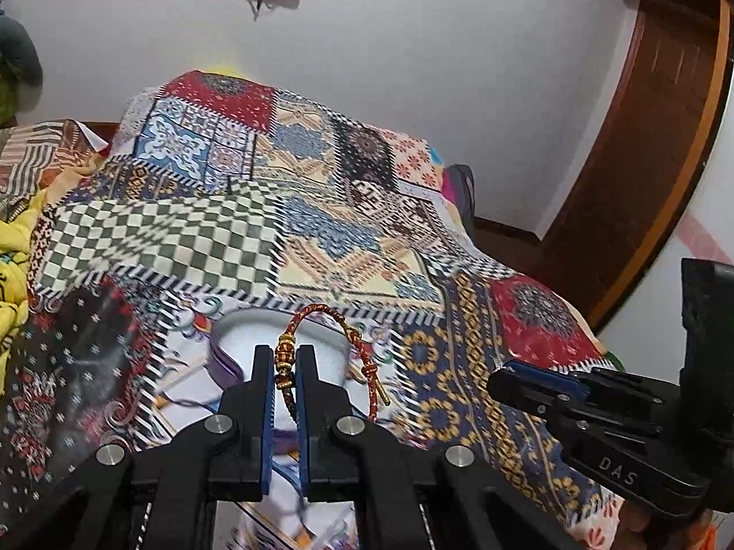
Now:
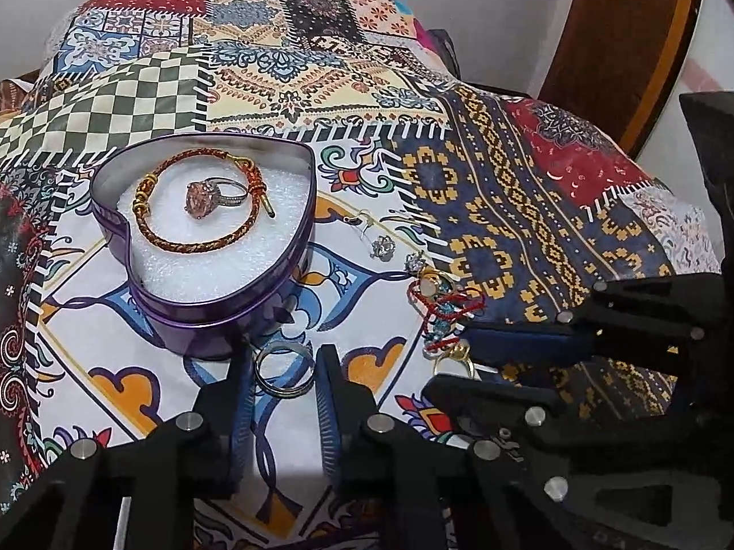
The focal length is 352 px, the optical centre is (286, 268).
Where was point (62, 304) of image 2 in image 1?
[173, 401]
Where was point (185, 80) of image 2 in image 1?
[265, 241]
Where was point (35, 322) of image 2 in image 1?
[149, 406]
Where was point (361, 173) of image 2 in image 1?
[373, 346]
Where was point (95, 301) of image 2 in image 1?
[199, 405]
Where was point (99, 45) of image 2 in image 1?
[176, 141]
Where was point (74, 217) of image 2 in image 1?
[181, 338]
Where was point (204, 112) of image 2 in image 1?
[275, 274]
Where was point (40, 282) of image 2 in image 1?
[154, 378]
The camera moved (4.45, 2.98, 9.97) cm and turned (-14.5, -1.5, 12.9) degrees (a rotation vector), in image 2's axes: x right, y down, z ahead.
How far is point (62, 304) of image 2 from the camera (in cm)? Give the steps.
In image 1: (173, 401)
Lens distortion: too large to triangulate
Estimated depth ≈ 13.0 cm
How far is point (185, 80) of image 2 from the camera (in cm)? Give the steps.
In image 1: (265, 241)
Lens distortion: too large to triangulate
Estimated depth ≈ 21.3 cm
